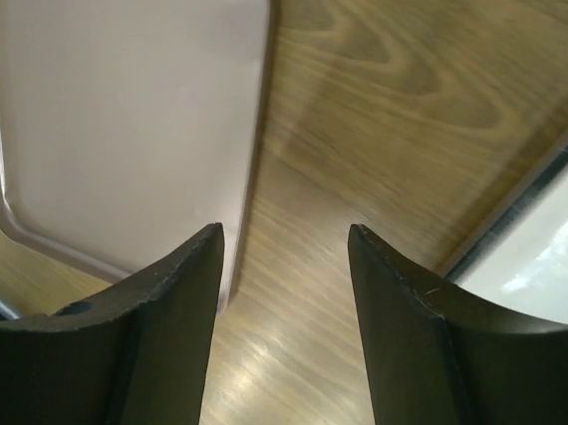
Q: Need the farther of the spot at pixel (x=524, y=287) and the spot at pixel (x=337, y=380) from the camera.
A: The spot at pixel (x=337, y=380)
Q: The spot at pixel (x=34, y=174) and the spot at pixel (x=347, y=407): which is further from the camera?
A: The spot at pixel (x=34, y=174)
Q: what is distance of the spot at pixel (x=330, y=172) to the camera
A: 0.175 metres
Q: Work out how far the spot at pixel (x=31, y=25) is from the camera's viewpoint.
A: 0.216 metres
Q: Does the gap between the lens and the spot at pixel (x=515, y=141) exceed 0.2 metres?
A: No
